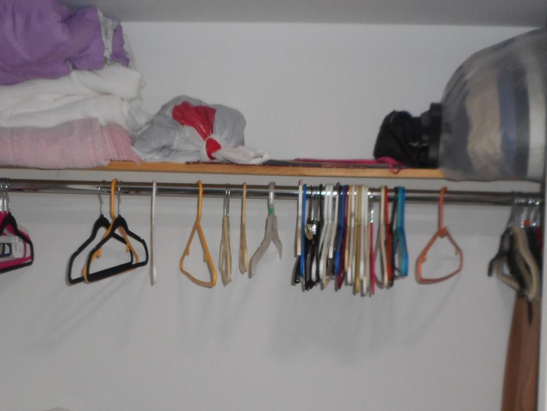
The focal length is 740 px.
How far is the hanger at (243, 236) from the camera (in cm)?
173.7
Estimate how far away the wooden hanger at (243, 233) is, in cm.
173.7
